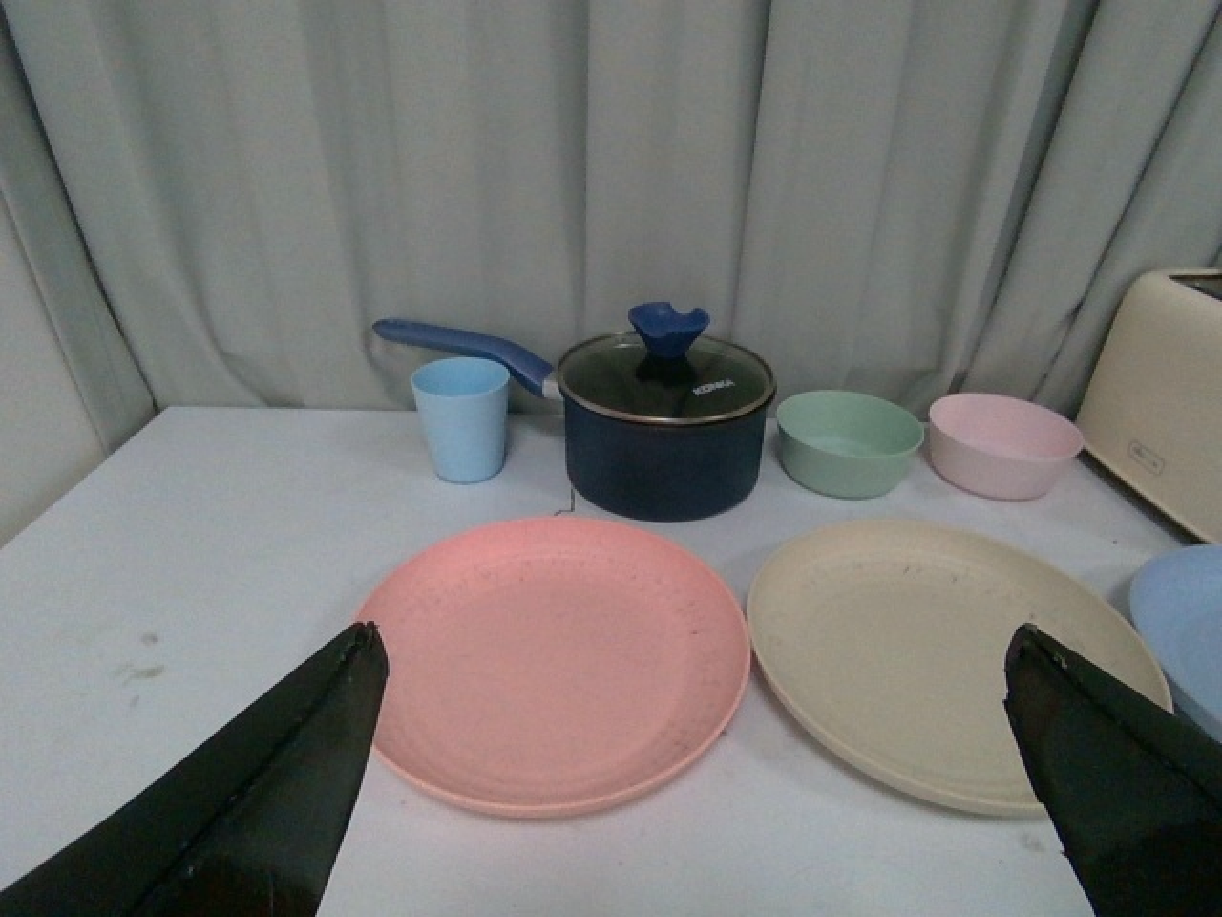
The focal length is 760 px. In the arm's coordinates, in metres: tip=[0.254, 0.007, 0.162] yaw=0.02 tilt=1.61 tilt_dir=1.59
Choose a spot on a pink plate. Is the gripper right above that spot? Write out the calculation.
Pink plate: at (556, 654)
Spot straight below the gripper: below the image
Offset right in the image ≈ -0.032 m
Offset up in the image ≈ 0.270 m
Image right, in the arm's axes = (cos(yaw), sin(yaw)) = (cos(0.02), sin(0.02)) = (1.000, 0.020)
Image up, in the arm's axes = (-sin(yaw), cos(yaw)) = (-0.020, 1.000)
Move = offset right × image right + offset up × image up = -0.032 × (1.000, 0.020) + 0.270 × (-0.020, 1.000) = (-0.037, 0.269) m
Goal = tip + move = (0.254, 0.007) + (-0.037, 0.269) = (0.217, 0.276) m
Length of the move = √((-0.037)² + 0.269²) = 0.272 m
Lined up (within 0.02 m)? 0.272 ≥ 0.02, so no
